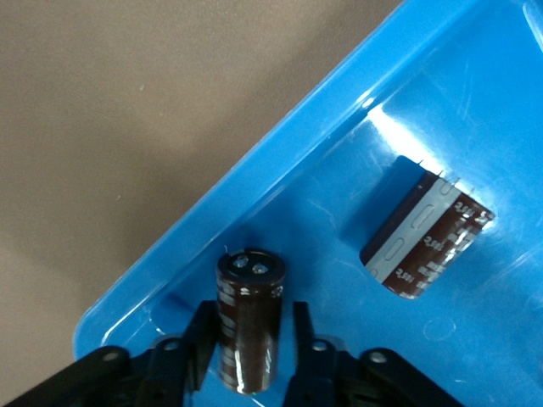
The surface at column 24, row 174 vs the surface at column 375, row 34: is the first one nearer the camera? no
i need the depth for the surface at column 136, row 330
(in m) 0.158
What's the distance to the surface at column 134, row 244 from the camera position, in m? 0.159
